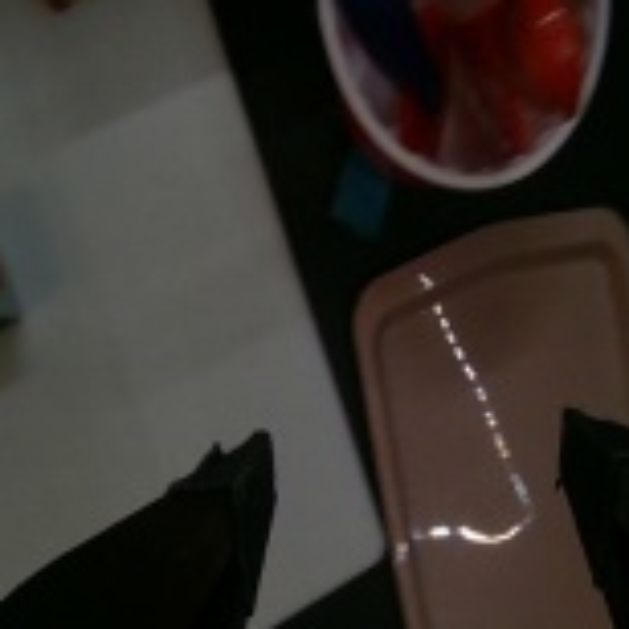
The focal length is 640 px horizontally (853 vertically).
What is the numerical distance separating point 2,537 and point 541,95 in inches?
10.96

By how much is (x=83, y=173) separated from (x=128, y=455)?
101 millimetres

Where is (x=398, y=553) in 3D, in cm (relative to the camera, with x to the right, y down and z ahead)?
(4.2, 9.1, 31.6)

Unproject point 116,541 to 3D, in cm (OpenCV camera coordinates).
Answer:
(-2.9, 2.6, 9.8)

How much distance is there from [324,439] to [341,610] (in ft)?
0.218

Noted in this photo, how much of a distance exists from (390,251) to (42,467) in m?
0.183

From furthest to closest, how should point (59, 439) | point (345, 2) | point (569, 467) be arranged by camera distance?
point (59, 439), point (345, 2), point (569, 467)

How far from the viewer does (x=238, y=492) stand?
11.9 centimetres

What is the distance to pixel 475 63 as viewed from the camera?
27.3 cm

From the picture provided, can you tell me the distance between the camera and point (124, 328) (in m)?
0.315

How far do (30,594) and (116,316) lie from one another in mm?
237

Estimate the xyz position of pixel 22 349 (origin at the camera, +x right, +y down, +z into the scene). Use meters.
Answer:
(-0.134, 0.013, 0.312)

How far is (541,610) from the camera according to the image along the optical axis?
322mm

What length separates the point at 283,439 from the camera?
1.043 feet

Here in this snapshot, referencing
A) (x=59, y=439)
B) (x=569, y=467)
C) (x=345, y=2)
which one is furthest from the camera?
(x=59, y=439)

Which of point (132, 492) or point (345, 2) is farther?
point (132, 492)

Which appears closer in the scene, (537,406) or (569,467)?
(569,467)

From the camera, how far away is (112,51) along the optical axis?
1.037 ft

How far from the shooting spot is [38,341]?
0.312m

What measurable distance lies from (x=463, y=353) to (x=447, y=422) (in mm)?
28

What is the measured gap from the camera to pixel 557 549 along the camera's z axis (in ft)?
1.061

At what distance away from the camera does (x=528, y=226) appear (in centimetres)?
32.3
